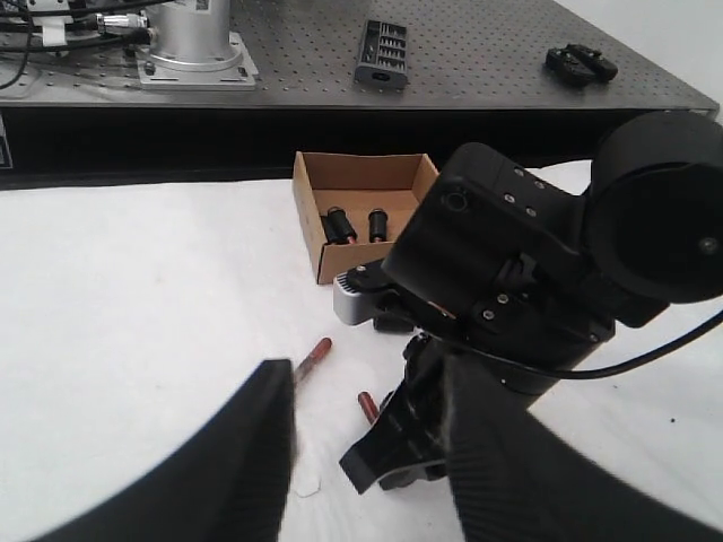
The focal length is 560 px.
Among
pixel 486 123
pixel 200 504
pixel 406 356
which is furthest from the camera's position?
pixel 486 123

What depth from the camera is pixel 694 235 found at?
0.20 metres

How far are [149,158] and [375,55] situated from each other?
0.33 meters

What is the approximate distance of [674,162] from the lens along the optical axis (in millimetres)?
194

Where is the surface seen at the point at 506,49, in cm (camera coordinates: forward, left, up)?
(93.9, -24.1, 33.1)

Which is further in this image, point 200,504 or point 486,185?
point 486,185

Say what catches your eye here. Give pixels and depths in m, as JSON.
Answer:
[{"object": "cardboard box", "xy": [308, 210], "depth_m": 0.523}]

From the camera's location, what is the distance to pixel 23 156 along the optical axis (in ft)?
1.93

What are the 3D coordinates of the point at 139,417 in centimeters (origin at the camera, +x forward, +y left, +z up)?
(37.8, 15.0, -11.5)

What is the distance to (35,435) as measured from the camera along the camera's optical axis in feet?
1.17

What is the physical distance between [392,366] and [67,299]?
26.4 centimetres

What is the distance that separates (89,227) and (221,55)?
275 mm

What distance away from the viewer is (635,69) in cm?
97.0

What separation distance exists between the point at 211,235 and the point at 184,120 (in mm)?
161

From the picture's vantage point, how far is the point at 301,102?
661mm

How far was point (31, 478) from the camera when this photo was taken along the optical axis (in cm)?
33.6

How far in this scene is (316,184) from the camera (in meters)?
0.62

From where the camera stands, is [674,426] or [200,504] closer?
[200,504]
